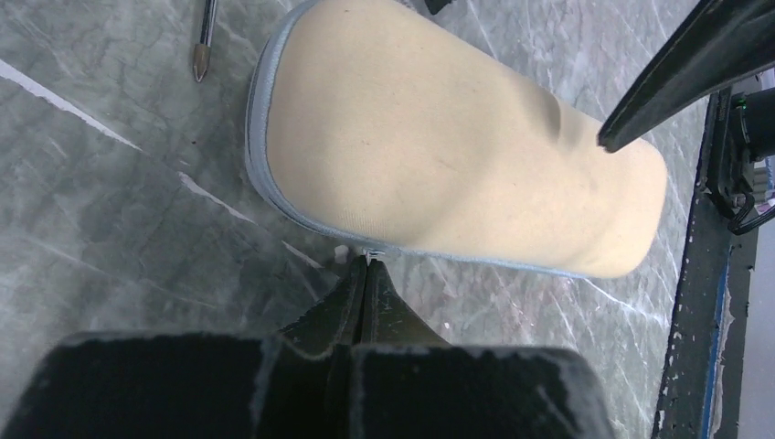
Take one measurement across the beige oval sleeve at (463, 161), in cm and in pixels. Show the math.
Physical span ≈ 6.3 cm
Edges: (437, 251), (493, 59)
Span in pixels = √((493 - 437)² + (251 - 59)²) = 200 px
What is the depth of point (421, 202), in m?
0.109
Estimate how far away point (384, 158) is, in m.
0.102
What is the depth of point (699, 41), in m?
0.087
